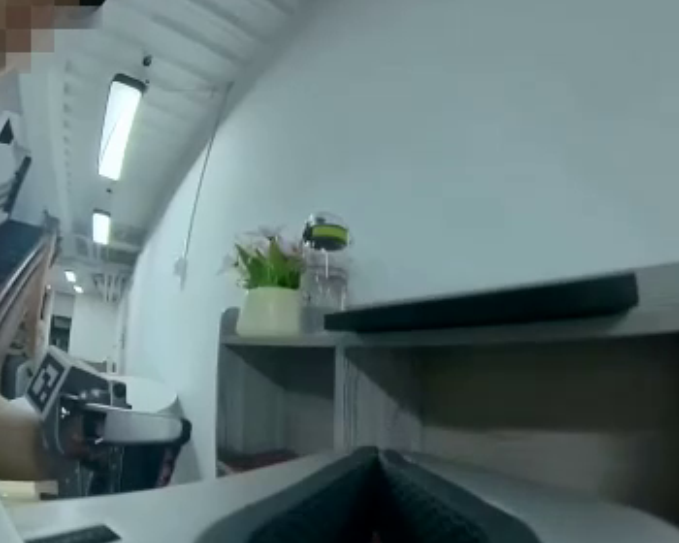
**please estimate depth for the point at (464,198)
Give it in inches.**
13.7 inches or so.

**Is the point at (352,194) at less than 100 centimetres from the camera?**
yes

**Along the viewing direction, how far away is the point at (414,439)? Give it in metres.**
0.292 metres or so.

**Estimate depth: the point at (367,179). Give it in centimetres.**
Somewhere near 49.5 centimetres.

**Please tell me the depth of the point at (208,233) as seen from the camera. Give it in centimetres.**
Its depth is about 114.9 centimetres.

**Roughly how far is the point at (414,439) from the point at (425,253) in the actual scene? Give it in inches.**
I get 9.1 inches.

